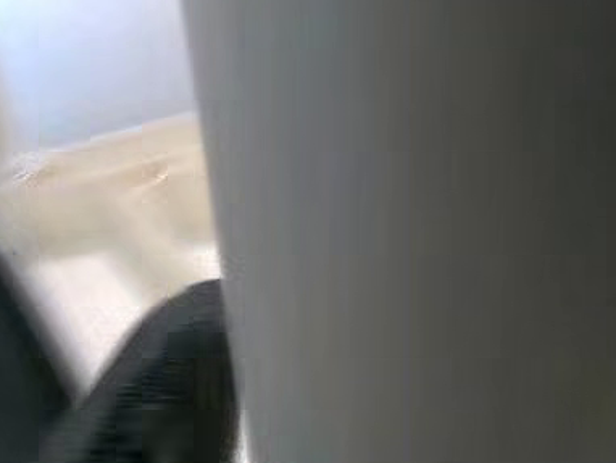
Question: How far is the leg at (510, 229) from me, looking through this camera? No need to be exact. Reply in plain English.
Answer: The range from the camera to the leg at (510, 229) is 54 mm.

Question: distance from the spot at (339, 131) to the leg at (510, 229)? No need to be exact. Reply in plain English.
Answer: The leg at (510, 229) lies at a distance from the spot at (339, 131) of about 17 mm.

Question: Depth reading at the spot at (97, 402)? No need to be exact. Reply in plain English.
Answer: Looking through the camera, the spot at (97, 402) is about 68 mm away.

